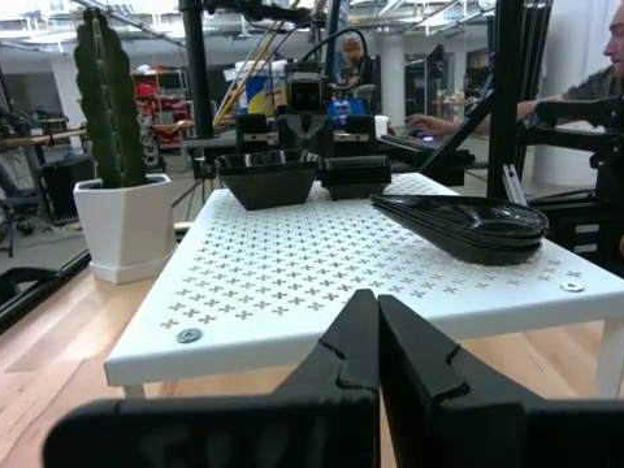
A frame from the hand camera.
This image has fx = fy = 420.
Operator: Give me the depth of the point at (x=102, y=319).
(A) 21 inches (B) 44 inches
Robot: A
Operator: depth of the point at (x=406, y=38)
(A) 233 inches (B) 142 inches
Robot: B
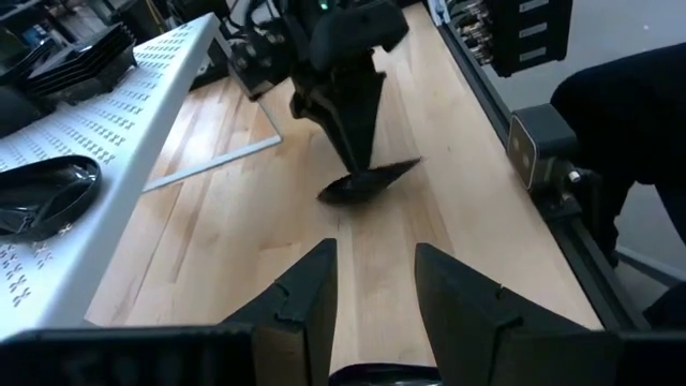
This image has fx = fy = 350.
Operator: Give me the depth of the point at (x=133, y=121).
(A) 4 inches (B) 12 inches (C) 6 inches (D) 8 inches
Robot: D
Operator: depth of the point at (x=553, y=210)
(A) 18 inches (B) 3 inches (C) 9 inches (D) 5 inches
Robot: C
